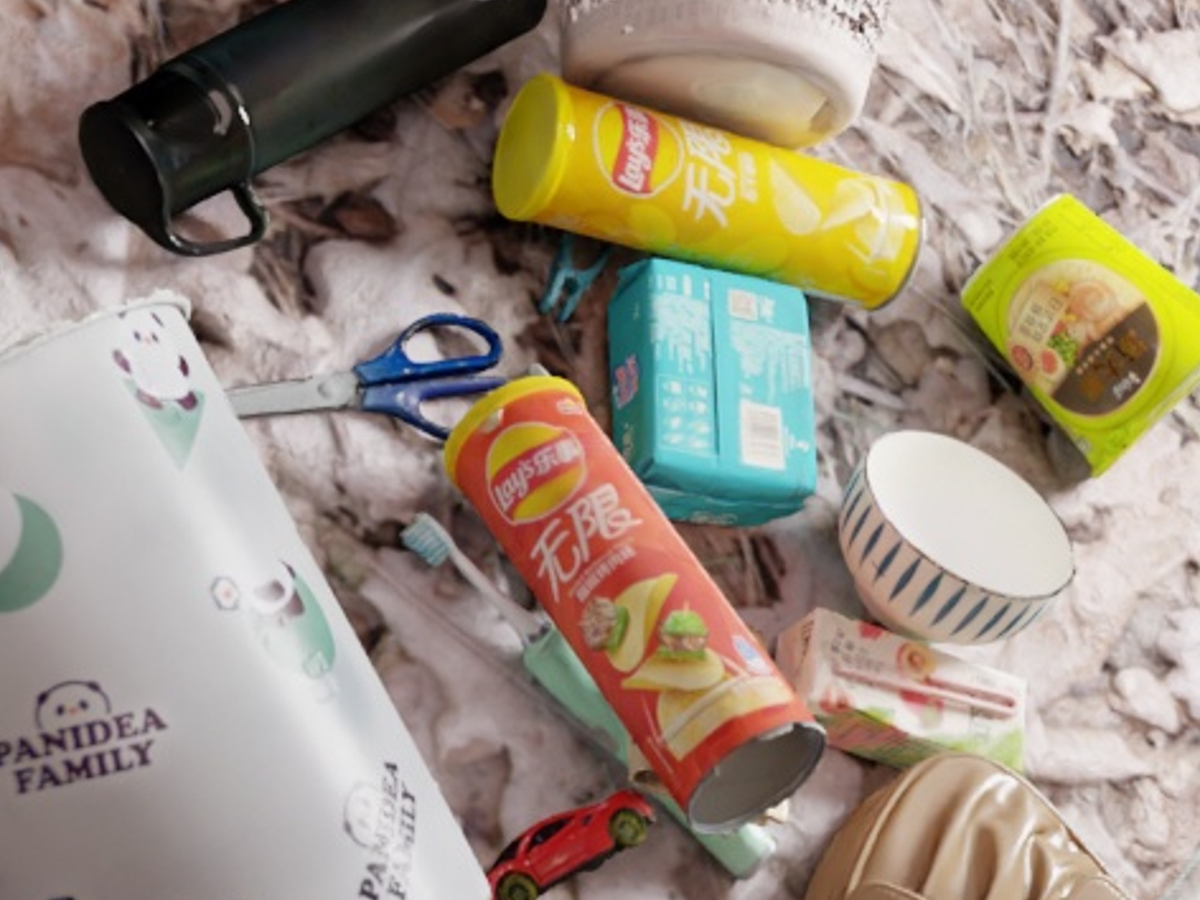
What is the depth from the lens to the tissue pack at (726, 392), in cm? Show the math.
Opposite edges: (710, 268), (710, 522)
Actual size parallel to the image plane ≈ 12.4 cm
Size in the image = 522 - 268 = 254 px
Focal length ≈ 2330 px
Distance = focal length * actual size / size in the image = 2330 * 12.4 / 254 = 113.7 cm
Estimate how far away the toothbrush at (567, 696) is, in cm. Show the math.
Opposite edges: (398, 534), (767, 860)
Actual size parallel to the image plane ≈ 22.3 cm
Size in the image = sqrt((767 - 398)^2 + (860 - 534)^2) = 492 px
Distance = focal length * actual size / size in the image = 2330 * 22.3 / 492 = 105.6 cm
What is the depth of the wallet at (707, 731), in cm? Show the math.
Opposite edges: (627, 631), (758, 819)
Actual size parallel to the image plane ≈ 10.4 cm
Size in the image = sqrt((758 - 627)^2 + (819 - 631)^2) = 229 px
Distance = focal length * actual size / size in the image = 2330 * 10.4 / 229 = 105.8 cm
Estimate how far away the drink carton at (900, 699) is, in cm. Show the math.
Opposite edges: (775, 657), (1024, 748)
Actual size parallel to the image plane ≈ 12.7 cm
Size in the image = sqrt((1024 - 775)^2 + (748 - 657)^2) = 265 px
Distance = focal length * actual size / size in the image = 2330 * 12.7 / 265 = 111.7 cm
